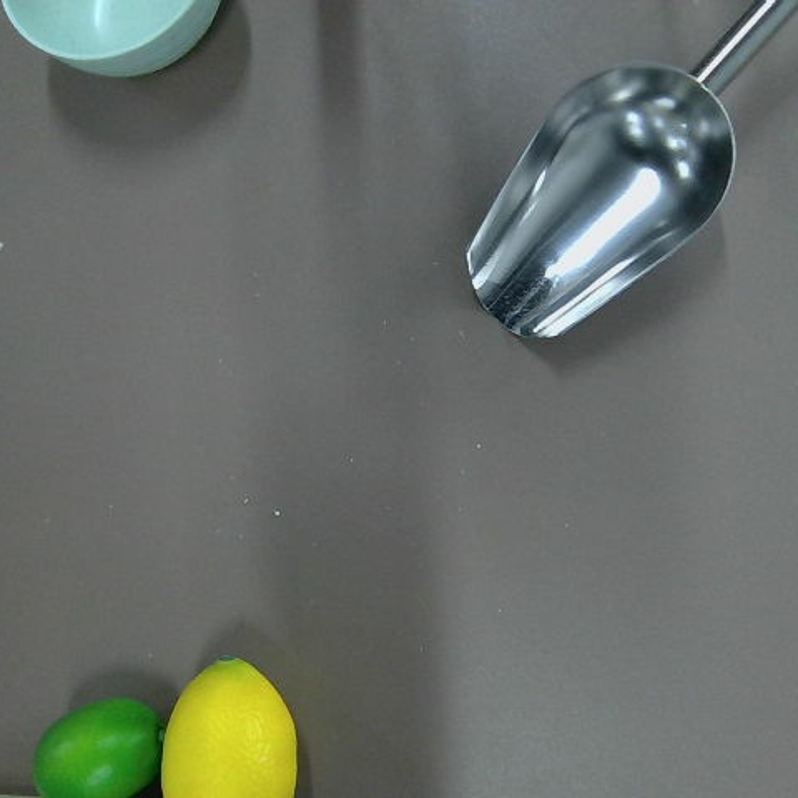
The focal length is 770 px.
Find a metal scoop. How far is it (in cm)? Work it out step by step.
Location: (622, 173)
Edge pixels: (577, 88), (708, 219)
Apparent span = sqrt((708 - 577)^2 + (219 - 88)^2) = 185 px
Actual span ≈ 9.5 cm
Distance from the camera = focal length * actual span / apparent span = 770 * 9.5 / 185 = 39.5 cm
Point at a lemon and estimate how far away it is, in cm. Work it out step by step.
Location: (231, 732)
Edge pixels: (167, 727), (293, 727)
Apparent span = 293 - 167 = 126 px
Actual span ≈ 6.2 cm
Distance from the camera = focal length * actual span / apparent span = 770 * 6.2 / 126 = 37.9 cm
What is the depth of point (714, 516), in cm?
39.8
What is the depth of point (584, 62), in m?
0.440
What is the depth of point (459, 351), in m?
0.429
